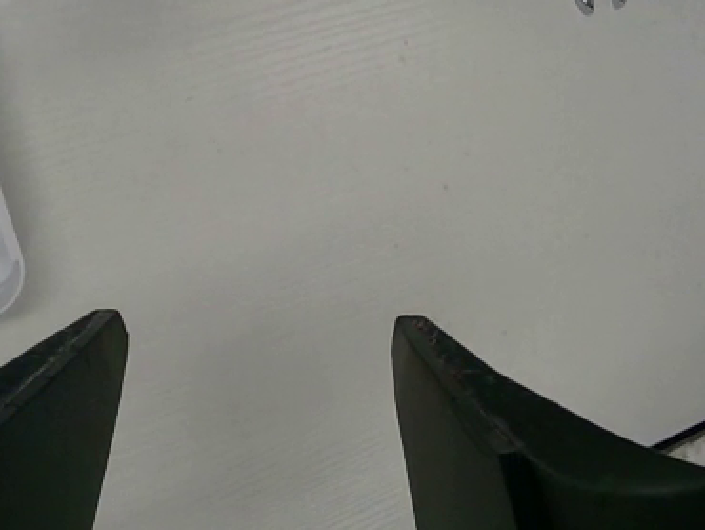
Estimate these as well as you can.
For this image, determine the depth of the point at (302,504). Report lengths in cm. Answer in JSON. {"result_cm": 37.8}
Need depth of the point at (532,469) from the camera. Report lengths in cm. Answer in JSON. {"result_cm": 7.5}
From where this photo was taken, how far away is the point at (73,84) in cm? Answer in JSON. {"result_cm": 30.0}
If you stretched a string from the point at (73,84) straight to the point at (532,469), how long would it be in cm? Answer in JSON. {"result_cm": 27.8}
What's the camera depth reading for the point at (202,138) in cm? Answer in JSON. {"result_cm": 32.6}
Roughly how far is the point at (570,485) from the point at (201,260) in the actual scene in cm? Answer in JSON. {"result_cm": 28.5}
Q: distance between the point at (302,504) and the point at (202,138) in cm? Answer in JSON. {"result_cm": 18.9}
